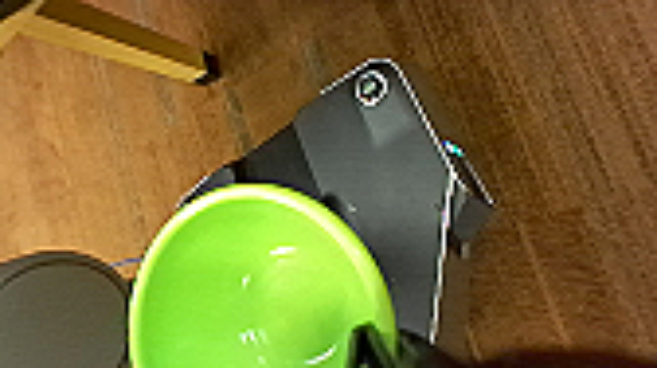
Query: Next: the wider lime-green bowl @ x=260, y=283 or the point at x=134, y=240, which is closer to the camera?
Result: The wider lime-green bowl @ x=260, y=283
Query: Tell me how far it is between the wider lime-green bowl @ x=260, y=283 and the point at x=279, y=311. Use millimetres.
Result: About 16 mm
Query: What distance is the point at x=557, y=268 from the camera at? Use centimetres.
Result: About 73.9 cm
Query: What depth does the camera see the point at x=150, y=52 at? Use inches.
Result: About 36.2 in
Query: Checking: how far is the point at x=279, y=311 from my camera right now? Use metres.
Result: About 0.169 m
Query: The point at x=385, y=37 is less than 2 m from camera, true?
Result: Yes
